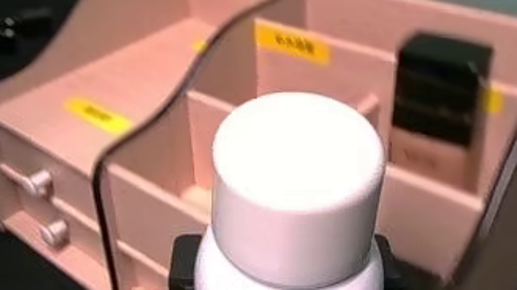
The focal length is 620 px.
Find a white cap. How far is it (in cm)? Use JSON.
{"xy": [300, 159], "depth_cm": 11.8}
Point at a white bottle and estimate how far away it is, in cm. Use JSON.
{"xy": [290, 264], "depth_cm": 11.5}
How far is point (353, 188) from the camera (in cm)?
11.3
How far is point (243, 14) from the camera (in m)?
0.353
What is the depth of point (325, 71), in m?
0.338
